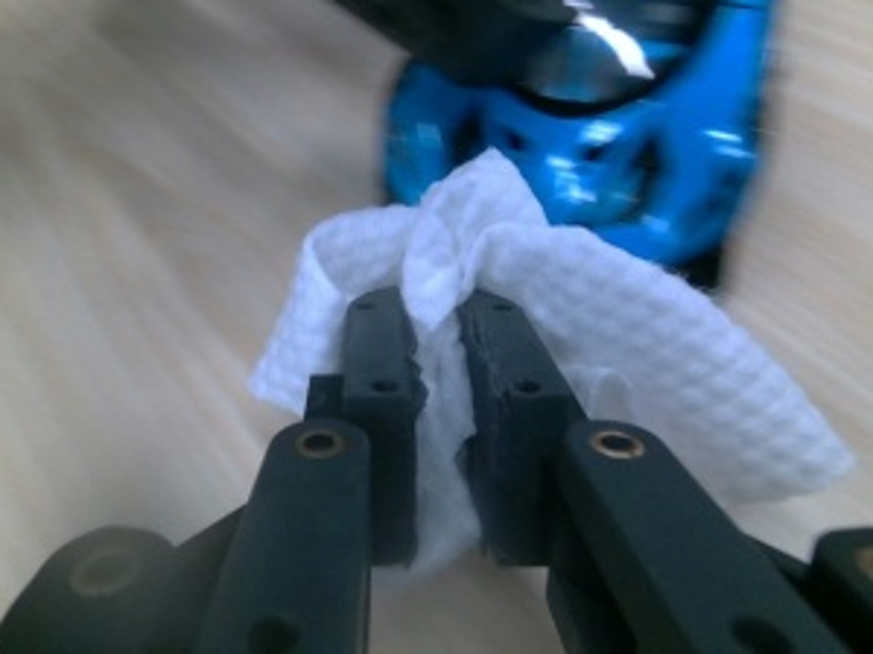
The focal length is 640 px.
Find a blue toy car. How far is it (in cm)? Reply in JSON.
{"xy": [626, 121], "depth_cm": 11.0}
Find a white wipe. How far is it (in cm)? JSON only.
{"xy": [664, 369], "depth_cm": 8.7}
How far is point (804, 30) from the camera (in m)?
0.139
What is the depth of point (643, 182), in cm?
10.7
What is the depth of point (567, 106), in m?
0.113
